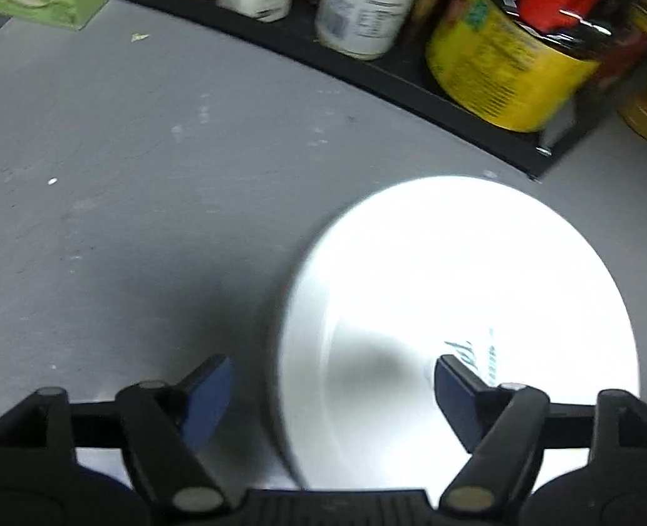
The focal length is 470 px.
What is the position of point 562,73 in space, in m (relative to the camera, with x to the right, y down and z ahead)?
(0.134, -0.106, 0.222)

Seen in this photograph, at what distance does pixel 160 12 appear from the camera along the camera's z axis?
0.284 meters

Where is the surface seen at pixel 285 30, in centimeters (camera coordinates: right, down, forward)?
(-2.5, -14.9, 27.3)

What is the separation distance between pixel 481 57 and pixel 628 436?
0.224 metres

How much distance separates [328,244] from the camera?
0.731 ft

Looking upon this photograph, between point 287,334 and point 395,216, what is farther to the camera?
point 395,216

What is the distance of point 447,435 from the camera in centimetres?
22.7

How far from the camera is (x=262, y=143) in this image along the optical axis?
0.872ft

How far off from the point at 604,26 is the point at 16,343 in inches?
14.08

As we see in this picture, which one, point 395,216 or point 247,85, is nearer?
point 395,216

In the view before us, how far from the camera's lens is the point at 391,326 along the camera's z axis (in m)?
0.238

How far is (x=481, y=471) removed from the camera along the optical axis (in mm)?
67

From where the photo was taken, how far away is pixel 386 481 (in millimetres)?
210

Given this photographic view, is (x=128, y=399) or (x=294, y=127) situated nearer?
(x=128, y=399)

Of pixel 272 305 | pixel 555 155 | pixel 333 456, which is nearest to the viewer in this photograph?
pixel 333 456

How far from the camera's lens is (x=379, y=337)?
23.4 centimetres

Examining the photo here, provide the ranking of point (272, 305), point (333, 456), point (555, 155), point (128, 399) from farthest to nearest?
1. point (555, 155)
2. point (272, 305)
3. point (333, 456)
4. point (128, 399)

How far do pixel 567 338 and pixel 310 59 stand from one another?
237 mm

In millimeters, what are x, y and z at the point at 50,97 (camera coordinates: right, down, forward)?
(-174, -104, 246)

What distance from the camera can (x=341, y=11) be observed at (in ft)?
0.839

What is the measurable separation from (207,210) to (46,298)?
0.100 metres

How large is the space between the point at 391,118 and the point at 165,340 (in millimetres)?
194

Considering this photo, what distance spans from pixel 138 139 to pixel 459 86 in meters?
0.195
